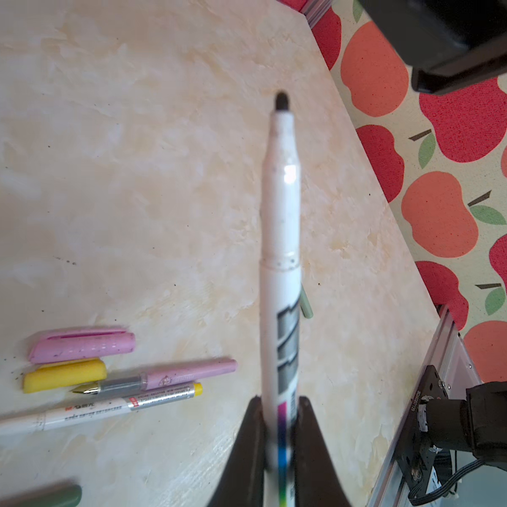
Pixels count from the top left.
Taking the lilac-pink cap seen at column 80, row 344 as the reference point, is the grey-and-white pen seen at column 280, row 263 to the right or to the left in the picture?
right
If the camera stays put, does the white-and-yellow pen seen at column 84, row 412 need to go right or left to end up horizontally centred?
right
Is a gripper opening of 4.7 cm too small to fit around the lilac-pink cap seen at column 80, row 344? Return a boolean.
False
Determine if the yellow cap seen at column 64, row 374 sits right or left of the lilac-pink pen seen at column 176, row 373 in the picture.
left
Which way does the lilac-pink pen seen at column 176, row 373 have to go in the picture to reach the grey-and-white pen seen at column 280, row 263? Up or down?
up
